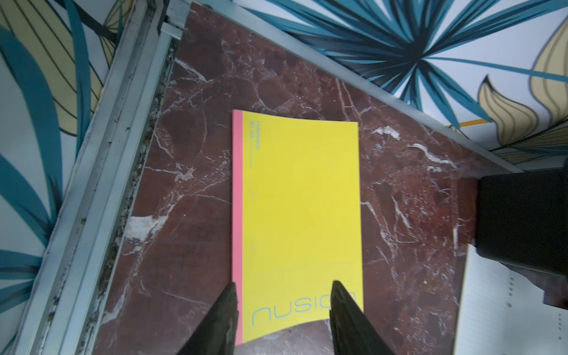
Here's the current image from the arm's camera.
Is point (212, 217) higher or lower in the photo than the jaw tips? Higher.
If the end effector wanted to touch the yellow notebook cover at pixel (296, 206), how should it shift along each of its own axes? 0.6 inches right, 1.6 inches down, 4.8 inches forward.
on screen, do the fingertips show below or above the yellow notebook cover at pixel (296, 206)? Below.
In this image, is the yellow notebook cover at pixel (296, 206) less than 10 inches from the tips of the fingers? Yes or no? Yes.
